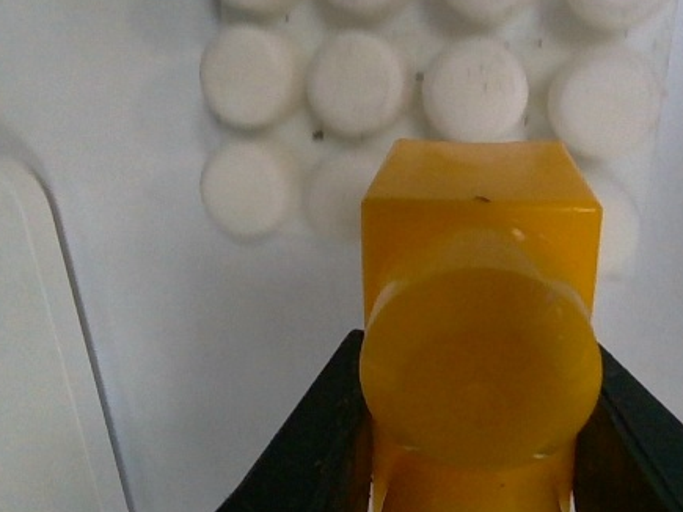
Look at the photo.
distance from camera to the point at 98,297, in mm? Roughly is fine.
245mm
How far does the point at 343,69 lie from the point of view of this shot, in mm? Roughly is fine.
161mm
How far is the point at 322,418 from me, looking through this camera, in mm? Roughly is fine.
78mm
